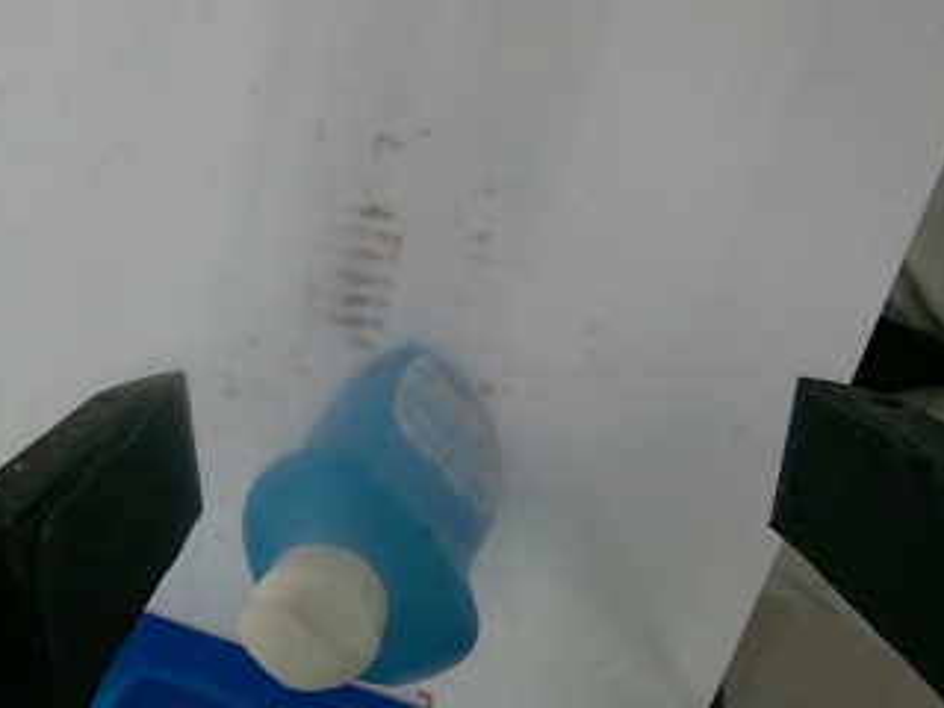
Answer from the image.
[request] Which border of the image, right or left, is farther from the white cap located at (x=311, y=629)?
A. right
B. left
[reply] A.
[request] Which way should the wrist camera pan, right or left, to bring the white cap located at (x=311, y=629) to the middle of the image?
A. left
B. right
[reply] A.
